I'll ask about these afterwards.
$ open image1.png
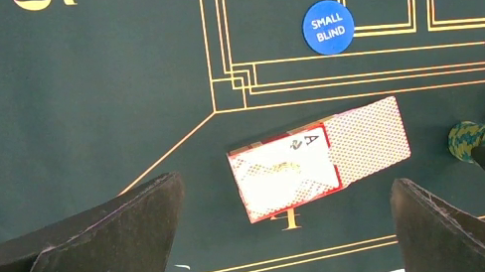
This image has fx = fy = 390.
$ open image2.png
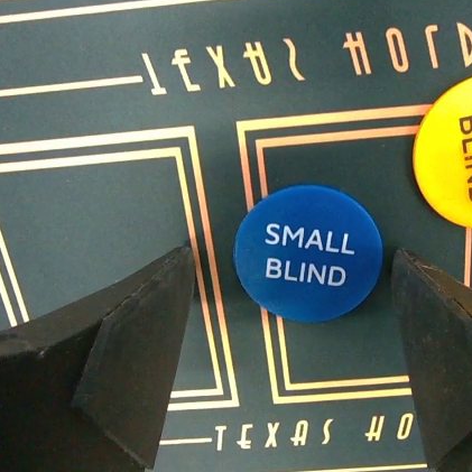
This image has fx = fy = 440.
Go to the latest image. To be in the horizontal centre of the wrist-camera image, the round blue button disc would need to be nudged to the left.
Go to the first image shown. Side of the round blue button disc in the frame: right.
